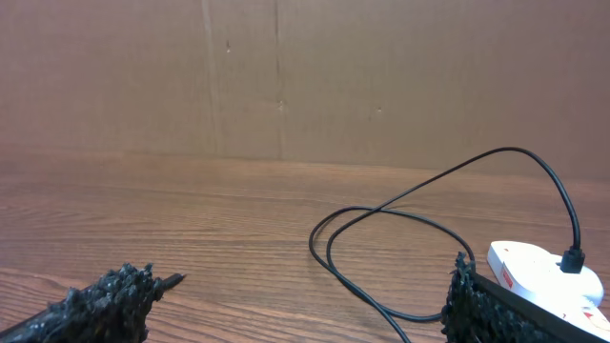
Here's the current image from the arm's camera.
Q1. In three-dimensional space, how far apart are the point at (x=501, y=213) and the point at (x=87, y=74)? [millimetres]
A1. 850 mm

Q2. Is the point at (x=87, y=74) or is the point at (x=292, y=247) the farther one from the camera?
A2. the point at (x=87, y=74)

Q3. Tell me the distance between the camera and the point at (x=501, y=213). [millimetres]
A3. 460 mm

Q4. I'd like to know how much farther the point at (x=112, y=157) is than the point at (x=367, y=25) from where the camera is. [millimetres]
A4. 168 mm

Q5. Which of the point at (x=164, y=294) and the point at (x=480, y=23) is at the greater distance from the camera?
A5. the point at (x=480, y=23)

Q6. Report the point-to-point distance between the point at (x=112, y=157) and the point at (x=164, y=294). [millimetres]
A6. 494 mm

